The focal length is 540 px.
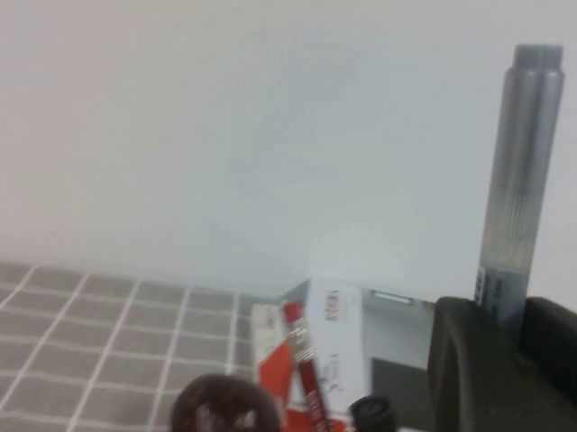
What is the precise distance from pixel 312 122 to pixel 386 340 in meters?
0.21

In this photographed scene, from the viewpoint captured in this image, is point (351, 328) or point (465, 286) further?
point (465, 286)

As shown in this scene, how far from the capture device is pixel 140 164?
515mm

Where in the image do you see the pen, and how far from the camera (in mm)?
(522, 180), 104 mm

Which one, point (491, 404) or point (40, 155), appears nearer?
point (491, 404)

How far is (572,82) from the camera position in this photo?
48.8 cm

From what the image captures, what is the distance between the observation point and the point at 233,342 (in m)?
0.48

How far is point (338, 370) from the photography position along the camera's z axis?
41.7cm

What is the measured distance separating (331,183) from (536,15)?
224 mm

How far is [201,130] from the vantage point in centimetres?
50.2

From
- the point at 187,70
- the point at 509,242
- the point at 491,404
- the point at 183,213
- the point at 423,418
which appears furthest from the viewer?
the point at 183,213

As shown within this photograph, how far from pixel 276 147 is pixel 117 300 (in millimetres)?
207

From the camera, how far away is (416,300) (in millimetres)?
564

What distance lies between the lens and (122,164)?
0.51 m

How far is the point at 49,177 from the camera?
51.9 cm

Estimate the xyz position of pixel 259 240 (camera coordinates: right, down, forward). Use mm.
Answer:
(-24, 18, 547)

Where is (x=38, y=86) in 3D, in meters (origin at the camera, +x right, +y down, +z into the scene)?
(-0.215, -0.120, 0.484)

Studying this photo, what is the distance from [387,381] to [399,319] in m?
0.11
